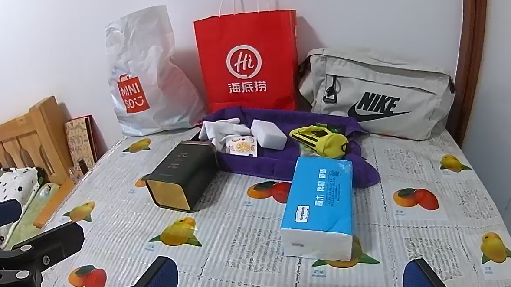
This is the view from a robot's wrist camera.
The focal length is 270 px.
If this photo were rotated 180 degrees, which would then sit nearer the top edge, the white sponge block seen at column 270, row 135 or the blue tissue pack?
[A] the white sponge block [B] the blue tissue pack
B
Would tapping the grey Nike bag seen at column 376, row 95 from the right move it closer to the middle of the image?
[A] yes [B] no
A
